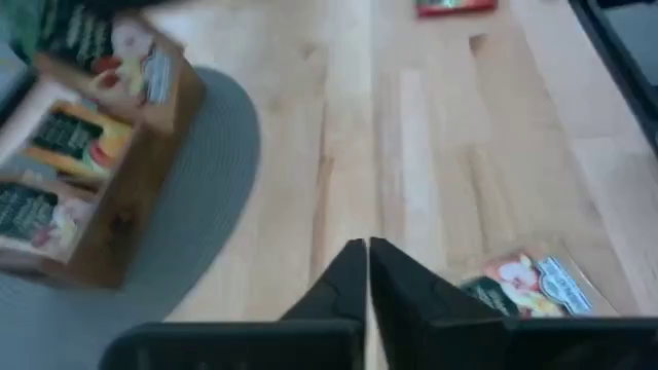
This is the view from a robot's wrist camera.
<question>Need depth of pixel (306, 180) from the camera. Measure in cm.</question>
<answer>28.0 centimetres</answer>
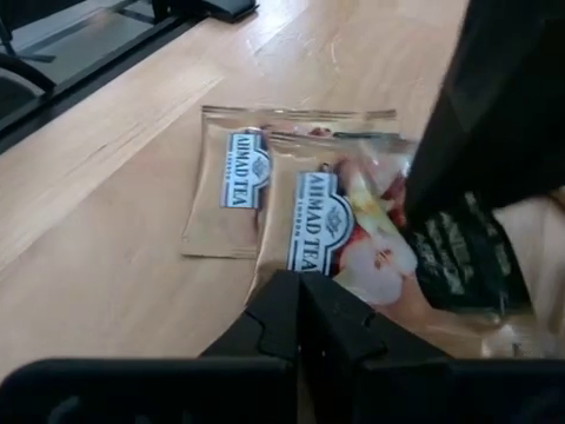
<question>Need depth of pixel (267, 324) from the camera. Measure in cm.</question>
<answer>6.9 centimetres</answer>
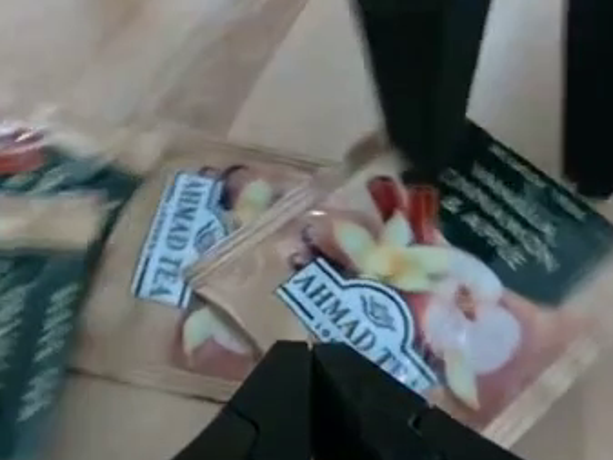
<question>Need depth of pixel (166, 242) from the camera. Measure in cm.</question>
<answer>11.1 centimetres</answer>
